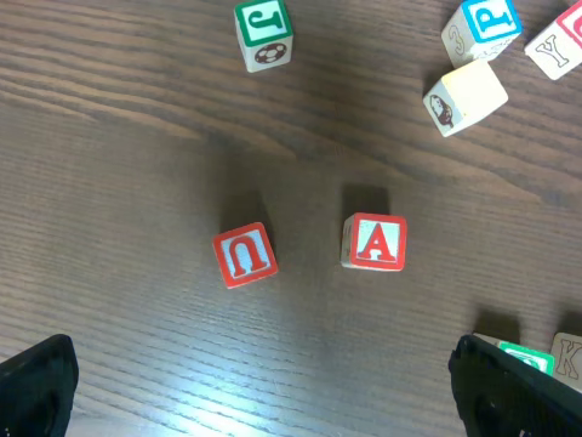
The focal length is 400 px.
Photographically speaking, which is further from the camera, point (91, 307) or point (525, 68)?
point (525, 68)

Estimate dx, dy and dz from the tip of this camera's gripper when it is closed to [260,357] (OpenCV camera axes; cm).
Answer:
(-1.1, 5.1, 14.4)

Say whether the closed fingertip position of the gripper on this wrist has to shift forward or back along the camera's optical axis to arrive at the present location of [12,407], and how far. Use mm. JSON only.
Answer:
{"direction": "back", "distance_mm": 24}

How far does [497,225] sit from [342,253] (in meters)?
0.102

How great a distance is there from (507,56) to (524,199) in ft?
0.323

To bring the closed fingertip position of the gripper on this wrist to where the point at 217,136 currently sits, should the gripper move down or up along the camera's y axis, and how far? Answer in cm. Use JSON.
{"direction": "up", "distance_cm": 8.8}

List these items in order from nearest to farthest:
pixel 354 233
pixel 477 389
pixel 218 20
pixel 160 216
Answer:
pixel 477 389
pixel 354 233
pixel 160 216
pixel 218 20

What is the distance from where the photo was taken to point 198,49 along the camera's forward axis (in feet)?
0.866

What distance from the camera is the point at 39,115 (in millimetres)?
250

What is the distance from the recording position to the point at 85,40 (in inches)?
10.23

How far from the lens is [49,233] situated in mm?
240

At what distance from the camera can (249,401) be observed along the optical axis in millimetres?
235

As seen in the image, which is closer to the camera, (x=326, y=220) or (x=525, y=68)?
(x=326, y=220)

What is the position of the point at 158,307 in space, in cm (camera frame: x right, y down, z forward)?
(-8.3, 5.5, 23.9)

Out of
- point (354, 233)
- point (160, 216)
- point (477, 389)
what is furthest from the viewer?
point (160, 216)

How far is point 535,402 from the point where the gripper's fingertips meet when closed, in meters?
0.056

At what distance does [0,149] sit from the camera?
0.246 metres

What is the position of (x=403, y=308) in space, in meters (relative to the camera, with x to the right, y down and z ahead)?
(0.068, 0.056, 0.248)

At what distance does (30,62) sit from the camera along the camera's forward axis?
255 millimetres

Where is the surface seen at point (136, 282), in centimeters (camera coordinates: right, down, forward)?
(-9.7, 4.0, 24.0)

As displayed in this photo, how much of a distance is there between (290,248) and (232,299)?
4.8 centimetres

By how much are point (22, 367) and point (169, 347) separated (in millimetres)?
171

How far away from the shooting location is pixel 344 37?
0.271 m

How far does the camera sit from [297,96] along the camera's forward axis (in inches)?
10.37

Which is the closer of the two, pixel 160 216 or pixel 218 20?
pixel 160 216

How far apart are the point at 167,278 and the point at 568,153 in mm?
270

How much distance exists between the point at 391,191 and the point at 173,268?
0.146 m
